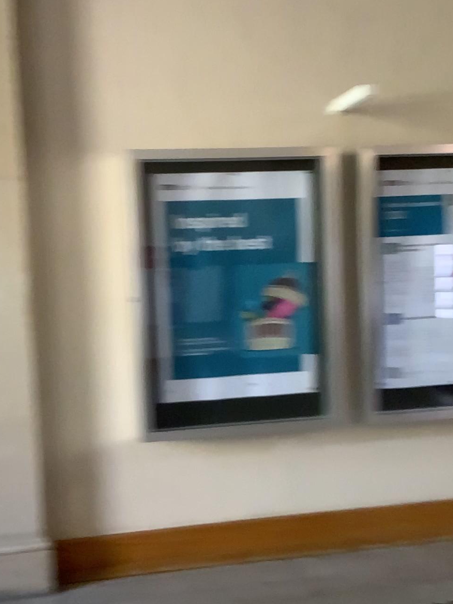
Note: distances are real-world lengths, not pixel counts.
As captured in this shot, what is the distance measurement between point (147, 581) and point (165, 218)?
6.09 feet

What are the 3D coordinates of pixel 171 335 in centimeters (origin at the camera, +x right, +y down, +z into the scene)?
(-28, 17, 391)

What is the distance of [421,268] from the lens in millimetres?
4260

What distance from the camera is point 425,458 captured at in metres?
4.42

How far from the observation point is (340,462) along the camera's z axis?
4.29 m

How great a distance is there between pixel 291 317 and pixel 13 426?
5.12 ft

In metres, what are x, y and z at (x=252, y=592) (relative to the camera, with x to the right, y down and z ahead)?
(0.13, 1.42, 3.65)

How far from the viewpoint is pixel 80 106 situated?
381 centimetres

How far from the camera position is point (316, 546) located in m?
4.20

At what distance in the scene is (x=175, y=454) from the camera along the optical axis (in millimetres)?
4034

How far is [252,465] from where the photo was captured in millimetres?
4151

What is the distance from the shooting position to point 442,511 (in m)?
4.42

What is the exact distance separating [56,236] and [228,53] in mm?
1320

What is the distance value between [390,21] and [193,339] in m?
2.05

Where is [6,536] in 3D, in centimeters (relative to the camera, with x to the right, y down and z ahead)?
(-109, 117, 367)

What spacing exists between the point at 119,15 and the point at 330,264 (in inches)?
67.2

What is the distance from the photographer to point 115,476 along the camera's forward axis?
155 inches

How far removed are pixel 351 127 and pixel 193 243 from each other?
1.12 meters
